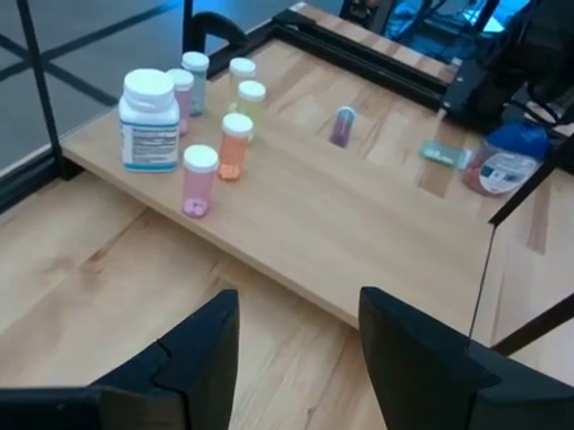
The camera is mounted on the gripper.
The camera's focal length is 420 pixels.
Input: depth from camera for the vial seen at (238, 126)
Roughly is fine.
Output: 0.35 m
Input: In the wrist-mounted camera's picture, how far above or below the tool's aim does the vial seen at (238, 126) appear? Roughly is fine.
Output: up: 0.02 m
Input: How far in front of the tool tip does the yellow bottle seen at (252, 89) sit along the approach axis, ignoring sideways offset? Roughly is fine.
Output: 0.33 m
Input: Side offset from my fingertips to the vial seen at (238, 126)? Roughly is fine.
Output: left: 0.03 m
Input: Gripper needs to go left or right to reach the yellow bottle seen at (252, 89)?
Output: left
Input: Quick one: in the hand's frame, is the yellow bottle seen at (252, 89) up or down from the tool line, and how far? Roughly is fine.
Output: up: 0.05 m
